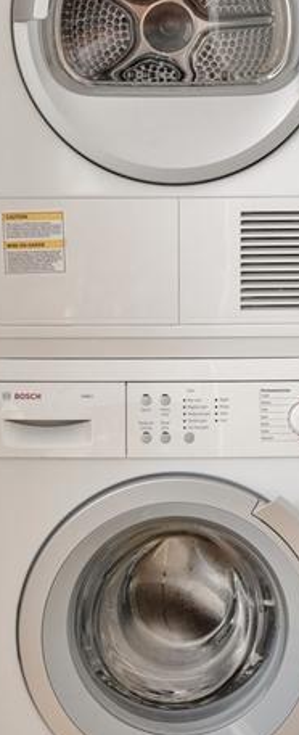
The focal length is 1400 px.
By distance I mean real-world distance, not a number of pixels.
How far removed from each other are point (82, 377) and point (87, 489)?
0.16 meters

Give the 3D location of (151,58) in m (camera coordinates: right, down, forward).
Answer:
(0.00, -0.44, 1.99)

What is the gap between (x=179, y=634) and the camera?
2115 mm

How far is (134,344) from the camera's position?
197cm

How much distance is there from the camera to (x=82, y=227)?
1947 millimetres

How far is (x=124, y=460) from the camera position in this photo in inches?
77.3

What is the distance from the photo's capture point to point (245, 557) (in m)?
2.05

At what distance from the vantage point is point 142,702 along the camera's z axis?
2.06 m

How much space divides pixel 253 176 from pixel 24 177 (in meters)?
0.32

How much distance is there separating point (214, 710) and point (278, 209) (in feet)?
2.38

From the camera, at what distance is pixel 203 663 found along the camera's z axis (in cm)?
210

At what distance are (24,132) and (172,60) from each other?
241 mm

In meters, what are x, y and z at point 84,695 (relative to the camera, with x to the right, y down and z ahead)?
(-0.09, 0.46, 1.98)

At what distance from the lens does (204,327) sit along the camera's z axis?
1.96 m

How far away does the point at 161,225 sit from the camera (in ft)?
6.38

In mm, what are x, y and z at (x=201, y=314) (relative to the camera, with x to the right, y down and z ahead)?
(73, -74, 1963)

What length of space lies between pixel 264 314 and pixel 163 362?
16 cm

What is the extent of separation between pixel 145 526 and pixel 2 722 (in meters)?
0.34
